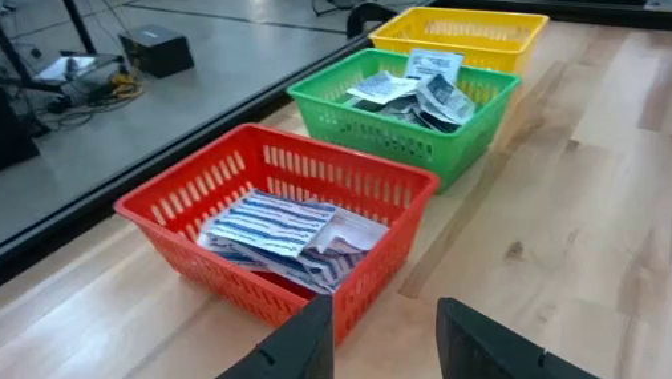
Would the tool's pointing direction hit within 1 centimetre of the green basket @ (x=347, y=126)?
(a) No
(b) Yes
(a)
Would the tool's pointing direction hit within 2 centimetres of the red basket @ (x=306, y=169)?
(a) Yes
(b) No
(b)
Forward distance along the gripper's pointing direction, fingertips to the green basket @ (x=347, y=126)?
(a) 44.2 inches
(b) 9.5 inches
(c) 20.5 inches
(b)
